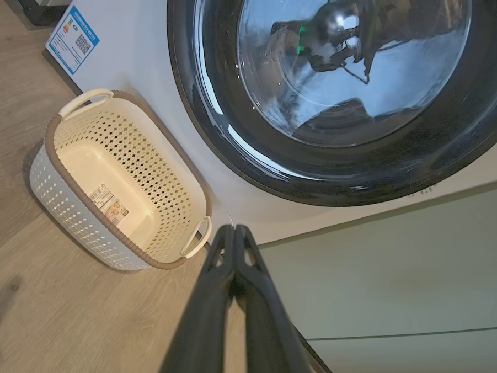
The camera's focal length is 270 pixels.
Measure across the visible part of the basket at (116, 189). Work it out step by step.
Actual size: about 24.7 cm
Edges: (66, 230), (176, 142)
Size in the image = sqrt((176 - 66)^2 + (230 - 142)^2) = 141 px
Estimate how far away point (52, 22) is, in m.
0.518
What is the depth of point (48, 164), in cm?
35.9
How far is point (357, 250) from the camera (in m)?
0.560
